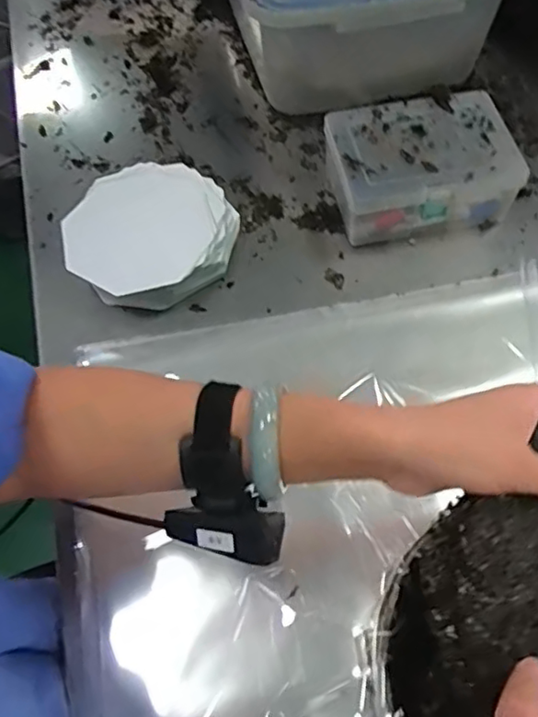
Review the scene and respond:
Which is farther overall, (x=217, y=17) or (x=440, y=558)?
(x=217, y=17)

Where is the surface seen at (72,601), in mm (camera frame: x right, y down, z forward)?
(-156, 192, 504)

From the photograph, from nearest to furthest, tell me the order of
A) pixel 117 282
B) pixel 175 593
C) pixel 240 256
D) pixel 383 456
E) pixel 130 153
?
pixel 383 456 < pixel 117 282 < pixel 240 256 < pixel 130 153 < pixel 175 593

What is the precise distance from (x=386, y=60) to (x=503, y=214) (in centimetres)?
22.0

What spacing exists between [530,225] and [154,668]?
2.221ft

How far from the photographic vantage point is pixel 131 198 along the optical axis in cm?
60.5

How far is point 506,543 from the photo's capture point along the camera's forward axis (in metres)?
0.340

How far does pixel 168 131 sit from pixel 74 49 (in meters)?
0.208

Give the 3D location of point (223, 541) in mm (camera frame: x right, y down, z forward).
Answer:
(-27, 109, 376)

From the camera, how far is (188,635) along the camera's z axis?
31.17 inches

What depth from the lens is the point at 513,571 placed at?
33.7 centimetres

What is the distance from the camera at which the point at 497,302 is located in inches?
23.13

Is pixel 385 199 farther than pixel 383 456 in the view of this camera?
Yes

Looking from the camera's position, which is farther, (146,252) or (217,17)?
(217,17)

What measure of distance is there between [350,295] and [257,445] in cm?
29.8

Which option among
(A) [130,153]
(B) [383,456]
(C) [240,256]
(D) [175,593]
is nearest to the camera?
(B) [383,456]

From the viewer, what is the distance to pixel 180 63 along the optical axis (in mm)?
776

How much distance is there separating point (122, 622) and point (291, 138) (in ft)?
2.031

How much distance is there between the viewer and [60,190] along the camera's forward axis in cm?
69.0

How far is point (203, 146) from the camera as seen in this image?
71.9cm

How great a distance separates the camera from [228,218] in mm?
615

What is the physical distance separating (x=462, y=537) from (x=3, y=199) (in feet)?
4.294

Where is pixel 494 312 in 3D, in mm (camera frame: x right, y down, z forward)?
(216, -44, 581)
